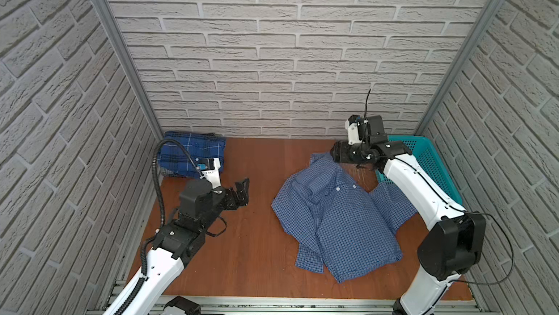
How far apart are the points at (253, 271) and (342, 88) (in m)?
0.78
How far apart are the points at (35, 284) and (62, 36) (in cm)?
60.9
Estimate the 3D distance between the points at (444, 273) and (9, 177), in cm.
88.6
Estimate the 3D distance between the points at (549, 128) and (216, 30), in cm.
98.0
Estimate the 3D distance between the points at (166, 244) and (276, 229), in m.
0.49
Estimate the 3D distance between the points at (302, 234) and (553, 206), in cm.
65.1
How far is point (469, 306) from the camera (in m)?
0.83
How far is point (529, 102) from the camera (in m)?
0.70
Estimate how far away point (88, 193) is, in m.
0.77
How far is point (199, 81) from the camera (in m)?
1.04
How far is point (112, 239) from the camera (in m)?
0.90
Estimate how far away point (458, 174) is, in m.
0.97
